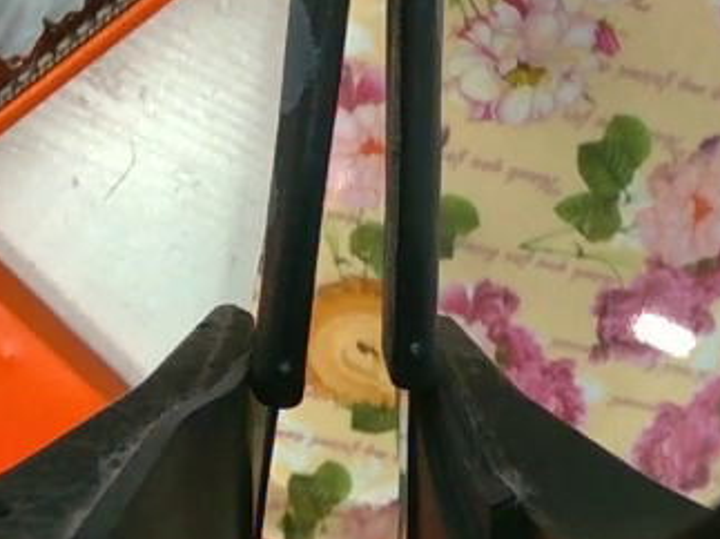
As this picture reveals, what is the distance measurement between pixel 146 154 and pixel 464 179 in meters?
0.090

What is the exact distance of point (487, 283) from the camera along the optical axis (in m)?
0.282

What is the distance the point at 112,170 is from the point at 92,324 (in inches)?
1.98

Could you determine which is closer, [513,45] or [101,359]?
[513,45]

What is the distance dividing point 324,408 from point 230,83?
0.104 meters

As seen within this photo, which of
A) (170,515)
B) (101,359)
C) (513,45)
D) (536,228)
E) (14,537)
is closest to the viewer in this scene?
(14,537)

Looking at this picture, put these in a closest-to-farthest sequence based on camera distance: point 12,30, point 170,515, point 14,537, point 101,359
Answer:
point 14,537
point 170,515
point 12,30
point 101,359

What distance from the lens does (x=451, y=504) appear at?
8.5 centimetres

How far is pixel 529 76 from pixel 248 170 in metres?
0.082

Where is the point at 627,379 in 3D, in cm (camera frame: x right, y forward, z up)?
(8.0, 29.4, -3.3)

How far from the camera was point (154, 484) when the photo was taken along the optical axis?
7.8 centimetres

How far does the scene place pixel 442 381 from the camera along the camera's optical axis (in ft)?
0.356

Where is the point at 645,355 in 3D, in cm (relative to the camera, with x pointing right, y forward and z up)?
(8.5, 29.1, -2.5)

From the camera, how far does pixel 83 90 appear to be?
0.263m

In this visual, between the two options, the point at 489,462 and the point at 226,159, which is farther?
the point at 226,159

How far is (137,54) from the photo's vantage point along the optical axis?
259mm

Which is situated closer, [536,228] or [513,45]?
[513,45]

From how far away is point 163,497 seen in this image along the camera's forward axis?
76 millimetres

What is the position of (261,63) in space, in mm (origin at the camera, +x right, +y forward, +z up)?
(-27, 259, 56)

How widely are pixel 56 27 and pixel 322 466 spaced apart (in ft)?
0.525

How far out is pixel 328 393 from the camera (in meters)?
0.298

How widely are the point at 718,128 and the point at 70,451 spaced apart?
0.220m

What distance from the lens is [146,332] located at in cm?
29.5
